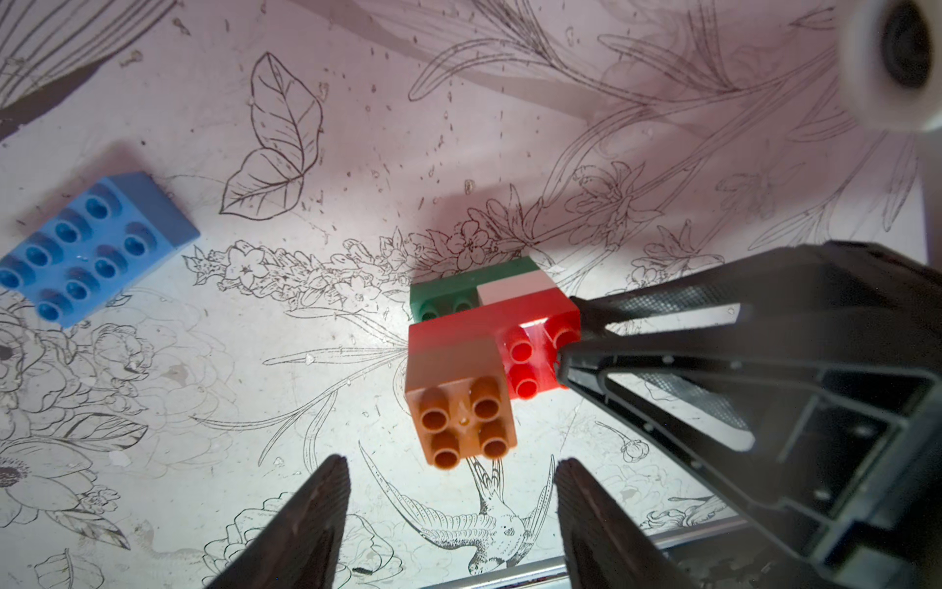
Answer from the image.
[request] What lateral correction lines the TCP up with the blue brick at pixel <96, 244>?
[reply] Best guess: 142 mm to the left.
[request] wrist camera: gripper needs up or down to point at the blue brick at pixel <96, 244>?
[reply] That's a move up.
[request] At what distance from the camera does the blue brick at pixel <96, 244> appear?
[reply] That's 130 mm.
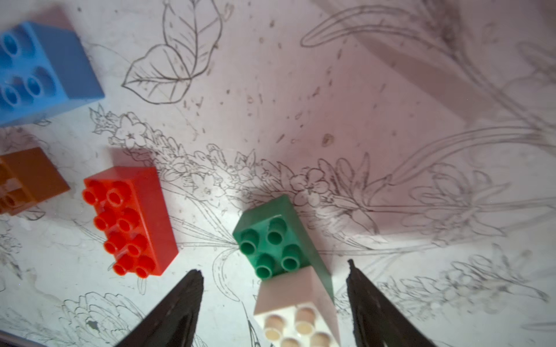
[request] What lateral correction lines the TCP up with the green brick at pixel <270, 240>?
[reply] Best guess: 2 mm to the left.
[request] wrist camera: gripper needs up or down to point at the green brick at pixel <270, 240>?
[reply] That's a move up.
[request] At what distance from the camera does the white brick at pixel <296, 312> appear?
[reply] That's 88 mm.
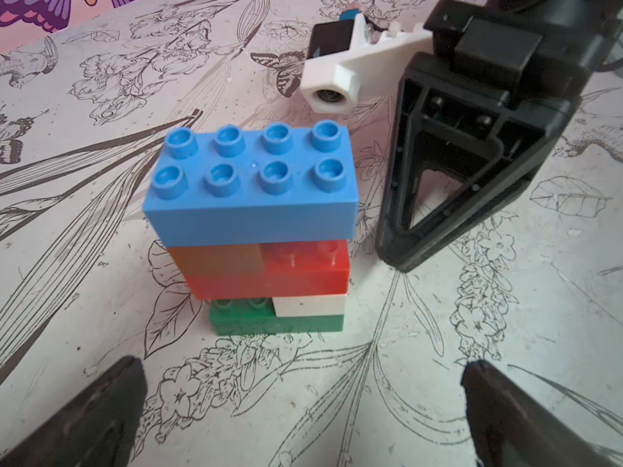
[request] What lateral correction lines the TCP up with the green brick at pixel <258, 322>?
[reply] Best guess: 22 mm to the left.
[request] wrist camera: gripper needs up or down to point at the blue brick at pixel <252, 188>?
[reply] That's a move up.
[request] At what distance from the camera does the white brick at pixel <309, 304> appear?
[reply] That's 141 mm.
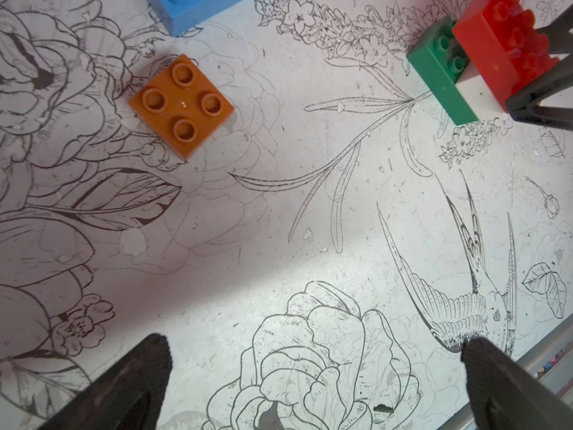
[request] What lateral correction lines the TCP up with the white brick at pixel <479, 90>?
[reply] Best guess: 102 mm to the right.
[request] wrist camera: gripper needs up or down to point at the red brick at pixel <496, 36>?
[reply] That's a move up.
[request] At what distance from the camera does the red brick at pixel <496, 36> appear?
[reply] That's 167 mm.
